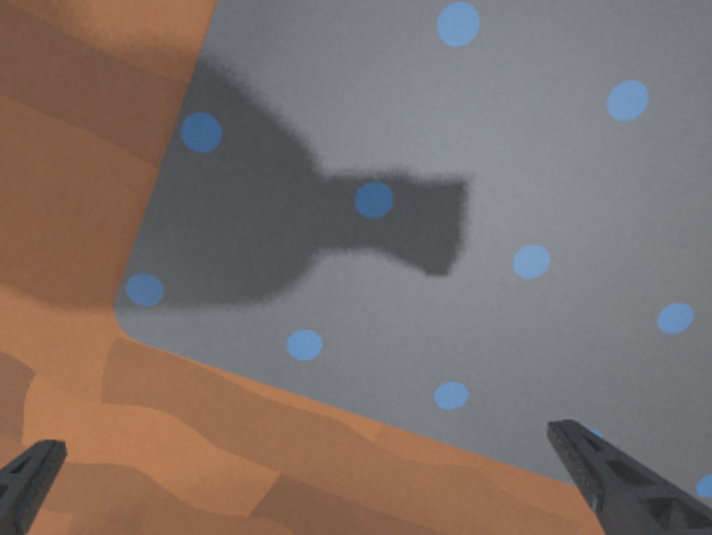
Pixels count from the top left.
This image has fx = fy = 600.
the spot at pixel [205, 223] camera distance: 172 mm
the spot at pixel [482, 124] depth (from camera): 168 mm
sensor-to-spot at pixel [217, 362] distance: 193 mm
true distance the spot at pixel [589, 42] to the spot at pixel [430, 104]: 45 mm
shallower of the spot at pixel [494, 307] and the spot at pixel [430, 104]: The spot at pixel [430, 104]
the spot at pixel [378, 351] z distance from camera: 197 mm
